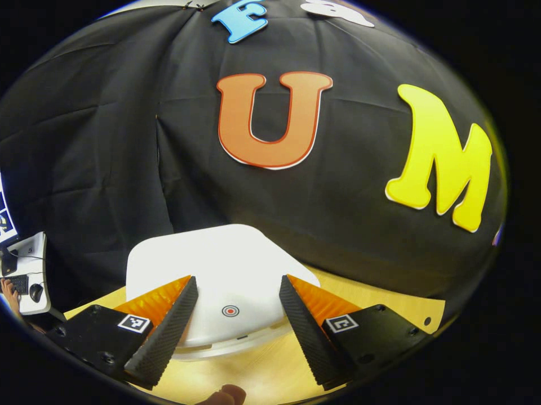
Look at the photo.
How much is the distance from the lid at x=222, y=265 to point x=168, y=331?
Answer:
11.2cm
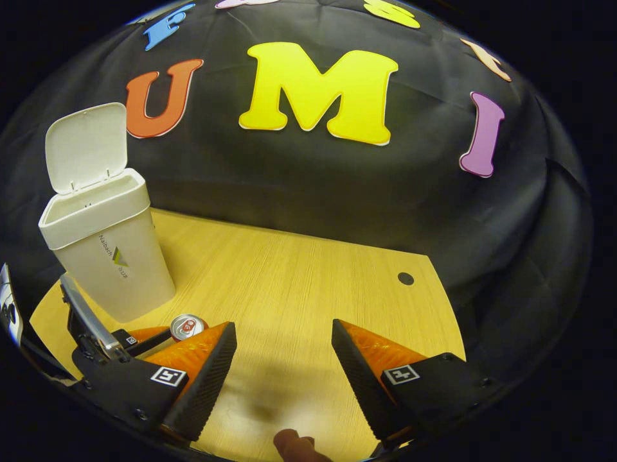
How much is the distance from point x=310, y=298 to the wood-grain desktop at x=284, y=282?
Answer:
7.7cm
